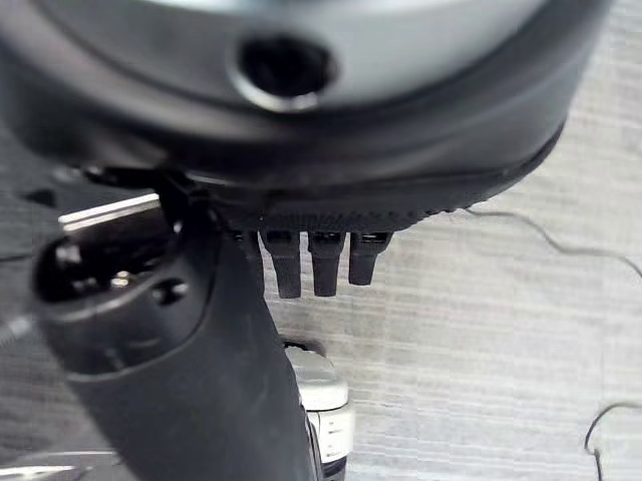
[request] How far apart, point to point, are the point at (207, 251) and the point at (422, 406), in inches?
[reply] 27.3 in
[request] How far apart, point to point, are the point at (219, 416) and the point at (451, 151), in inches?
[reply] 2.8 in
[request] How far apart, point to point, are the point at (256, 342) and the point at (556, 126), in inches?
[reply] 3.3 in
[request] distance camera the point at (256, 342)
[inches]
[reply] 2.7 in
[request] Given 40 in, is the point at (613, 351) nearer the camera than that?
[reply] yes
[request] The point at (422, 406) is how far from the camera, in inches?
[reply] 24.7 in
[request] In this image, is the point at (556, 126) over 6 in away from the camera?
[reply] no
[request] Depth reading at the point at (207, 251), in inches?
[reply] 2.4 in
